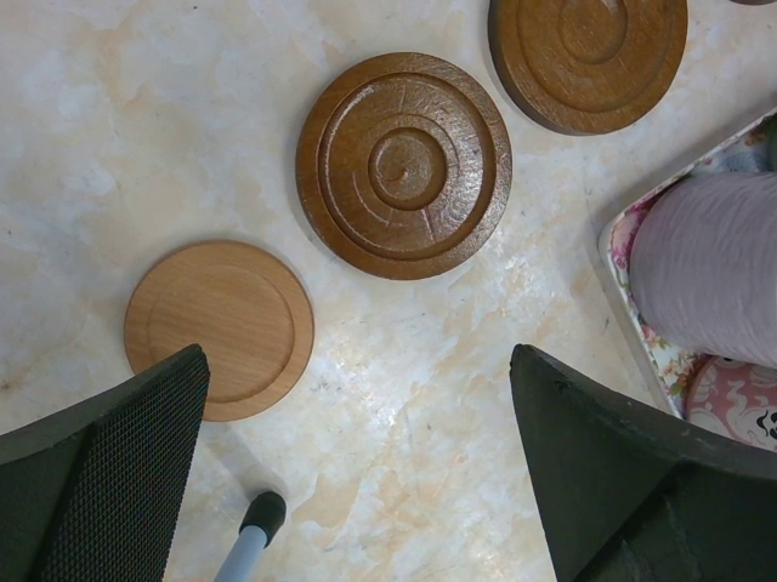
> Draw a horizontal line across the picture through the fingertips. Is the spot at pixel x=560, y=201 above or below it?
above
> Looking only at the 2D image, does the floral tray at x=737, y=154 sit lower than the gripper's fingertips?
no
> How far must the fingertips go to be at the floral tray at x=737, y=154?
~0.29 m
